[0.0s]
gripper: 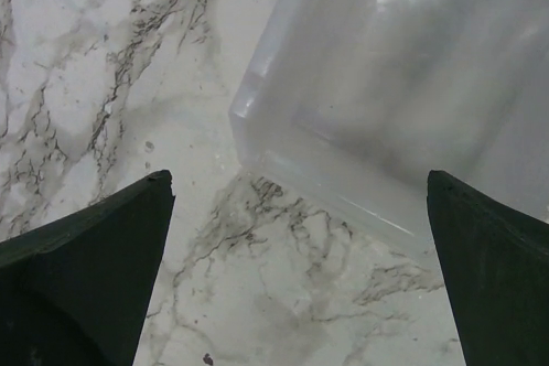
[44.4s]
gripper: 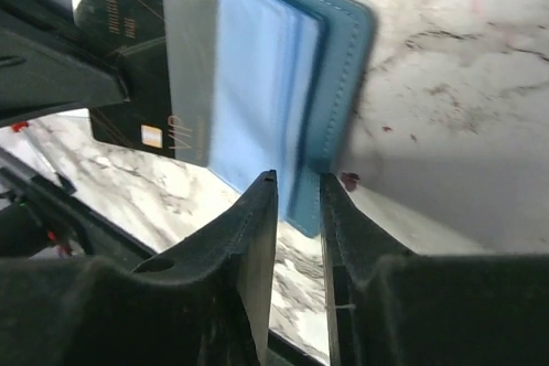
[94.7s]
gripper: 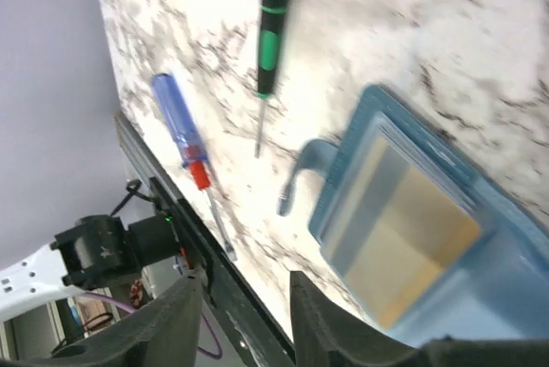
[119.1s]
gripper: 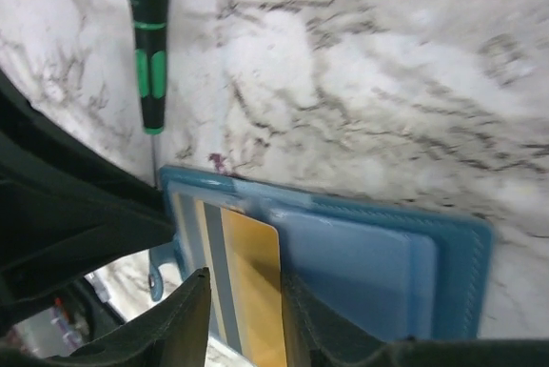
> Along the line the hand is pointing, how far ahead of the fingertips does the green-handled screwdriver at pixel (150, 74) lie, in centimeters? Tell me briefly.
8.0 centimeters.
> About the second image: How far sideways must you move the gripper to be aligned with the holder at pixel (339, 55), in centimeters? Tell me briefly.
1.3 centimeters right, roughly.
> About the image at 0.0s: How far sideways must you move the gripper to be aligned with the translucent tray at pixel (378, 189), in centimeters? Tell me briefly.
4.2 centimeters right.
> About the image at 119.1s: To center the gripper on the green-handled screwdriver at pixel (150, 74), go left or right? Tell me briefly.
That's left.
